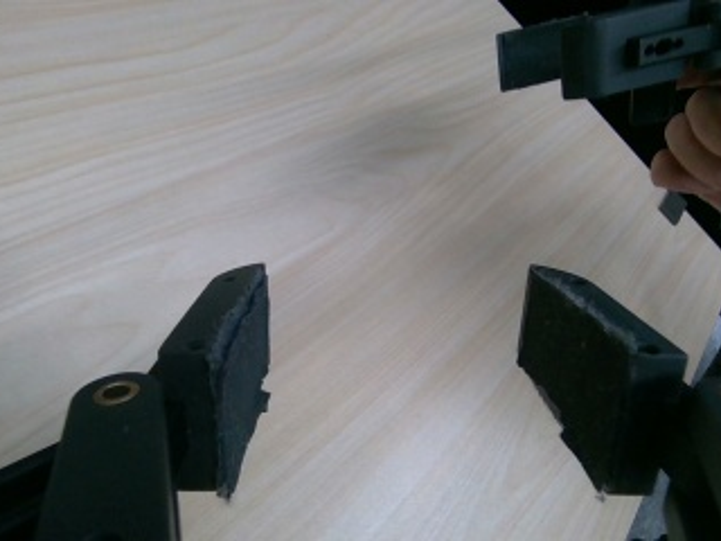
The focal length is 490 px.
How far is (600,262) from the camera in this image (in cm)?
36.5

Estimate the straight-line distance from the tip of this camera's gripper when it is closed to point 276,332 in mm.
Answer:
124

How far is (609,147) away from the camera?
1.477 ft

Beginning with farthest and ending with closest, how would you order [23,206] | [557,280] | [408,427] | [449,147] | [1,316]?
[449,147]
[408,427]
[23,206]
[1,316]
[557,280]

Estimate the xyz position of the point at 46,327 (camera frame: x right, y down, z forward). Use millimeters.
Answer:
(-121, 22, 186)

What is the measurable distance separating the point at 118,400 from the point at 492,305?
257 millimetres

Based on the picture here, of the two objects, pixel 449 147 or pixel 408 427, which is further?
pixel 449 147

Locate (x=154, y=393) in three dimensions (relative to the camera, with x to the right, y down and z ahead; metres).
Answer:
(-0.027, 0.016, 0.064)

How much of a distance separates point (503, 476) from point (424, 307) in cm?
9.5

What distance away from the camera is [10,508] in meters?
0.058

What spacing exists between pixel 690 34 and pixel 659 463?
0.146 metres

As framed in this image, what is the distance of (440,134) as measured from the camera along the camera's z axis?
34.7 centimetres

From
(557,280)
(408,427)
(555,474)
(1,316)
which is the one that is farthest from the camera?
(555,474)

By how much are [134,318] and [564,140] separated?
37.1 centimetres

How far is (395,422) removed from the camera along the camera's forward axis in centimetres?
23.3

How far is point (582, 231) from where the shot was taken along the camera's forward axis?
0.373m

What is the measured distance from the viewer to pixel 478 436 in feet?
0.821

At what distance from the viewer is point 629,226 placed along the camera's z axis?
0.406 m

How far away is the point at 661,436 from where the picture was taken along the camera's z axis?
7.1 centimetres

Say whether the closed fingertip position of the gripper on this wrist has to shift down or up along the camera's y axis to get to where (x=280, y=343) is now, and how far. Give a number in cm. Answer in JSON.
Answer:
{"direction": "down", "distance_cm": 2.6}

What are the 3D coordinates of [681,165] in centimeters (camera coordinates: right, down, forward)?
(14.8, -4.8, 22.6)

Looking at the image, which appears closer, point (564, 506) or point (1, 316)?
point (1, 316)

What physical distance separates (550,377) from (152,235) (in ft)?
0.617

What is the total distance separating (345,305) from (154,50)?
175 mm

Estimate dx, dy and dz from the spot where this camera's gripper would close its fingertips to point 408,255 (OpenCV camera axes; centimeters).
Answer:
(2.0, -1.6, 17.0)

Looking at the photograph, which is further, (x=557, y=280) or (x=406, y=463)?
(x=406, y=463)

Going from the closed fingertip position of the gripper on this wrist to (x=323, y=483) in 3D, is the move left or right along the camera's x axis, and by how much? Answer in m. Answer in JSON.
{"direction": "left", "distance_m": 0.024}
